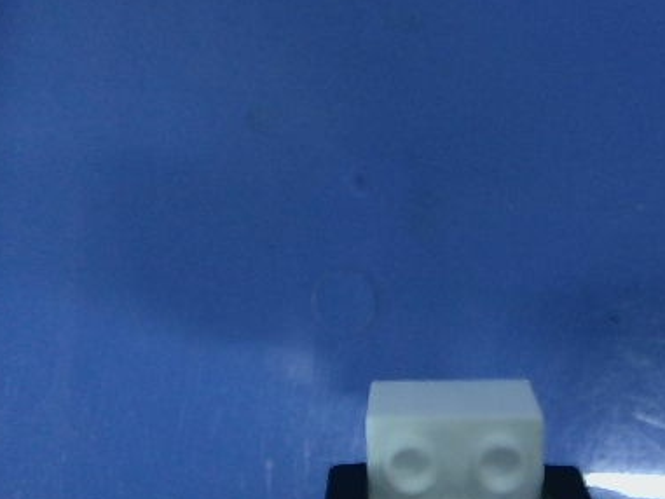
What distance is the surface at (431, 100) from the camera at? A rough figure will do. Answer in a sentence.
The camera's distance to the surface at (431, 100) comes out to 196 millimetres.
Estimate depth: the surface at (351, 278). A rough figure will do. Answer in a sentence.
Seen from the camera, the surface at (351, 278) lies at a depth of 203 millimetres.
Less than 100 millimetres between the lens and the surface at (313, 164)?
nope
